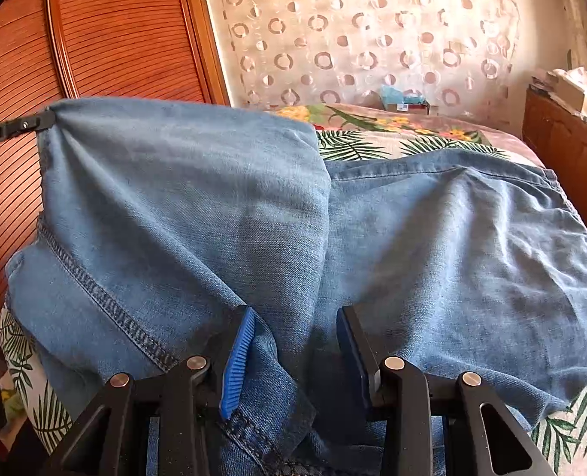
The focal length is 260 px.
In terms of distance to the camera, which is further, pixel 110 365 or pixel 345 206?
pixel 345 206

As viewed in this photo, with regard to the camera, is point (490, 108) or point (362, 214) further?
point (490, 108)

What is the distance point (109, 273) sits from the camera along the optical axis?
11.7 cm

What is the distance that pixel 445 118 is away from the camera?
1.193 m

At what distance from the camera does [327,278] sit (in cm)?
14.8

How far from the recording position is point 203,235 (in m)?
0.143

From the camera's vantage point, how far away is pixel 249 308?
11.0 cm

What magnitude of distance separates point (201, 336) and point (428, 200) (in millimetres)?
180

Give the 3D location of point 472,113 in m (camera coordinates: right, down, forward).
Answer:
(1.251, -0.893, 1.468)

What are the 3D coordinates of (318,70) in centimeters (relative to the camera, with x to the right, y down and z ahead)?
(18.5, -124.3, 173.9)

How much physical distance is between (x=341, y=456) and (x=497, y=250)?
151mm

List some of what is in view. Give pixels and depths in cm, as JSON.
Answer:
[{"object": "blue pants", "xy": [382, 233], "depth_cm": 17.3}]

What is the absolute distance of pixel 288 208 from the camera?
158mm

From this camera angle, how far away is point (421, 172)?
0.224 meters

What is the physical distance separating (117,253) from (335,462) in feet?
0.474

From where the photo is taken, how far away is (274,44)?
1.692m

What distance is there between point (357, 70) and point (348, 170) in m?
1.857

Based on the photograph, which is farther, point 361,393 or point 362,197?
point 362,197
